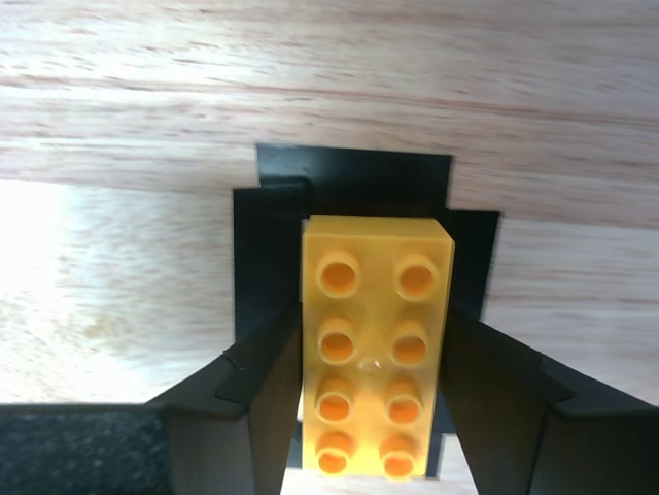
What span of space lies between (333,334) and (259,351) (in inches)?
0.85

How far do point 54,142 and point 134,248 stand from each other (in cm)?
3.4

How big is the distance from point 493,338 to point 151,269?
0.307ft

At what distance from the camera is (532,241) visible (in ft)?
0.37

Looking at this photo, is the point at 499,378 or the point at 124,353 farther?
the point at 124,353

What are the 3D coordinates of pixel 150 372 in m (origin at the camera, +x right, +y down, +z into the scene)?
(-0.059, 0.040, 0.129)

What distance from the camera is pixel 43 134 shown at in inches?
4.21

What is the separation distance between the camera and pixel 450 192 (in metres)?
0.11

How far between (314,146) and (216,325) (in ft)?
0.20

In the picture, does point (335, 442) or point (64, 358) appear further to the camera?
point (64, 358)

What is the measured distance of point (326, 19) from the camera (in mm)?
97

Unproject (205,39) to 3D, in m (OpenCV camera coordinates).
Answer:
(-0.032, -0.051, 0.099)

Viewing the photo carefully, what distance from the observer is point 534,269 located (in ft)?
0.38

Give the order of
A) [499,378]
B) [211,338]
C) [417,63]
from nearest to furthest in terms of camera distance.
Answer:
[499,378], [417,63], [211,338]

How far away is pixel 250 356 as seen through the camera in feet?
0.24

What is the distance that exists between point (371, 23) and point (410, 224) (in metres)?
0.05

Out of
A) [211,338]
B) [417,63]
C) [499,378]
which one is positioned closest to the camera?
[499,378]

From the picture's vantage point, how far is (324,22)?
97 mm

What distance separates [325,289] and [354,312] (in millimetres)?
10

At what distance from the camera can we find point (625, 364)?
122 millimetres

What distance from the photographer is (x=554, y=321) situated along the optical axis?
4.68 inches

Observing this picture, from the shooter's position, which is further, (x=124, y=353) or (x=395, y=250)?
(x=124, y=353)

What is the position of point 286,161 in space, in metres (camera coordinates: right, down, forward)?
(-0.013, -0.022, 0.106)
